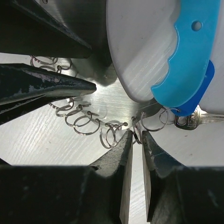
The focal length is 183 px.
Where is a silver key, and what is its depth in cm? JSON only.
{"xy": [214, 119], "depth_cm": 14.7}
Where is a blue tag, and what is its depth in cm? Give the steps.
Pixel: (202, 93)
Edges: (178, 115), (214, 69)
Size in pixels = sqrt((214 - 178)^2 + (115 - 69)^2) = 58 px
Physical size ≈ 4.3 cm
Distance = focal length * physical size / size in pixels = 183 * 4.3 / 58 = 13.6 cm
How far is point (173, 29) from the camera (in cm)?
12.4
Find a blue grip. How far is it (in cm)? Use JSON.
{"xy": [190, 56], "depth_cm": 12.3}
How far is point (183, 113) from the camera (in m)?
0.144
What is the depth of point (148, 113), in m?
0.155
